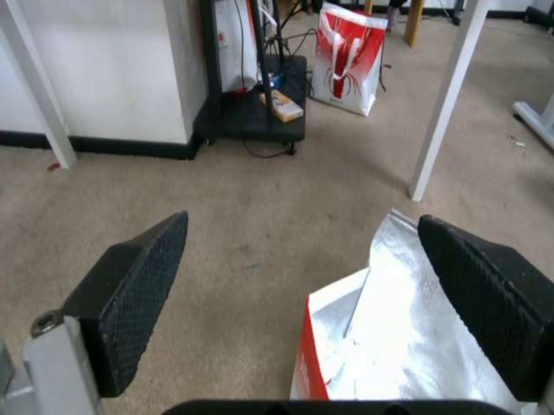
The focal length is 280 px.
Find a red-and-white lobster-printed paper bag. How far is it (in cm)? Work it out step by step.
Location: (345, 81)
Edge pixels: (316, 55), (380, 64)
Apparent span = sqrt((380 - 316)^2 + (64 - 55)^2) = 65 px
True span ≈ 28.4 cm
Distance from the camera = focal length * true span / apparent span = 280 * 28.4 / 65 = 122.3 cm
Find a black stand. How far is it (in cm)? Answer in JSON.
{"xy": [228, 116], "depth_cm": 110.3}
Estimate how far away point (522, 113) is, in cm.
129.2
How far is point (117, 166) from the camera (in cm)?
100.8
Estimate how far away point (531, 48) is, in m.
2.04
